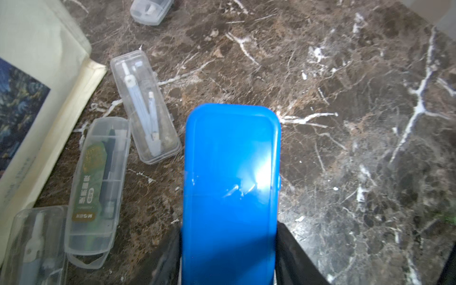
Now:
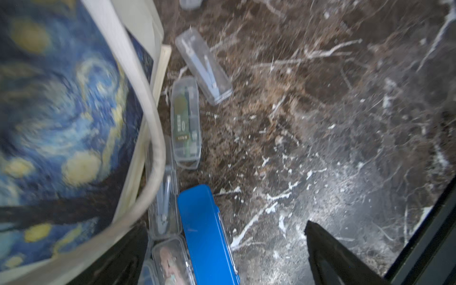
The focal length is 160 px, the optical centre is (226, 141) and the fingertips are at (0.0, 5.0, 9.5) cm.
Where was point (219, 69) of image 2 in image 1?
[166, 114]
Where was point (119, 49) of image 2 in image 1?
out of view
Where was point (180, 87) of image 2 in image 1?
[103, 130]
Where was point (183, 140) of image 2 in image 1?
[86, 219]
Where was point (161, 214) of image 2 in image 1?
out of view
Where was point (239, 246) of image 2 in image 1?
out of view
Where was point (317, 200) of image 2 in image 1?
out of view
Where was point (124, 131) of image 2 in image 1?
out of view
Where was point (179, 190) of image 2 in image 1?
out of view
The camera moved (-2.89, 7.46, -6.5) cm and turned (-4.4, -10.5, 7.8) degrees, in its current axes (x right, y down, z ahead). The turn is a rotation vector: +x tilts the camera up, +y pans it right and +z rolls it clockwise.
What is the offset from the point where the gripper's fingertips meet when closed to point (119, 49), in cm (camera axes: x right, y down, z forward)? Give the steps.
Same point in image 1: out of view, so can't triangulate
Estimated depth ≈ 10.9 cm
Right of the camera ≈ -7.3 cm
Down from the camera ≈ -5.9 cm
Offset = (right, down, depth) - fingertips = (-7.3, -5.9, 10.9) - (0.0, 5.0, 9.5) = (-7.3, -10.9, 1.4) cm
If I closed now, would that point be between the fingertips? no
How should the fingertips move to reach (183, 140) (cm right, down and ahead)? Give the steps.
Same point in image 1: (86, 219)
Lens distortion: small
With the camera's turn undone = (86, 219) rotated by (4.4, 10.5, -7.8) degrees = (143, 210)
Disparity in y = 210 - 140 = 70 px
Pixels from centre = 210 - 141 = 69 px
Depth = (focal length · move down - pixels from centre · move ahead) / disparity = (160 · 7.46 - 69 · (-6.5)) / 70 = (1193.6 - (-448.5)) / 70 = 1642.1 / 70 = 23.5 cm
Right of the camera = (x - centre x) · depth / focal length = (183 - 226) · 23.5 / 160 = -6.3 cm
Down from the camera = (y - centre y) · depth / focal length = (140 - 141) · 23.5 / 160 = -0.1 cm
Offset = (right, down, depth) - fingertips = (-6.3, -0.1, 23.5) - (0.0, 5.0, 9.5) = (-6.3, -5.1, 14.0) cm
If I closed now, would that point be between the fingertips? no
